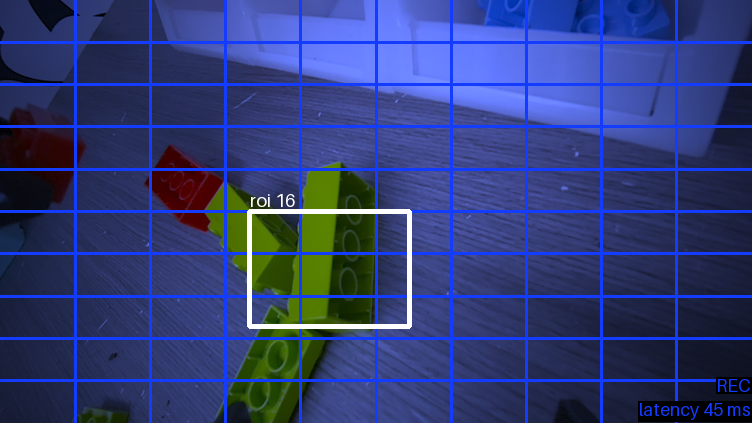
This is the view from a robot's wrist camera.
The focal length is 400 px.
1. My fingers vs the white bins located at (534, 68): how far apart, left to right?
Right: 4.5 cm
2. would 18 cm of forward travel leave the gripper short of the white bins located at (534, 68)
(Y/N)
N
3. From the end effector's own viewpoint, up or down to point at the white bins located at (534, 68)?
Up
